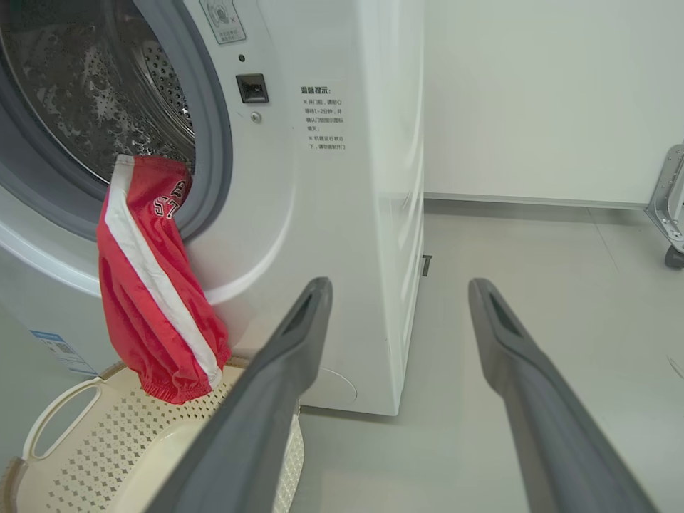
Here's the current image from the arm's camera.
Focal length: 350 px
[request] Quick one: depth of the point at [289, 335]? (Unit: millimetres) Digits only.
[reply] 89
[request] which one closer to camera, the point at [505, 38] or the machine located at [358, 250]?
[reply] machine located at [358, 250]
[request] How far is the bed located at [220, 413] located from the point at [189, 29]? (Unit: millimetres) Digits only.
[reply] not in the image
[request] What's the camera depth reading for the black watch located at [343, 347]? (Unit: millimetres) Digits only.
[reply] no black watch in this image
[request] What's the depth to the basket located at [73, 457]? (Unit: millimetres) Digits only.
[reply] 432
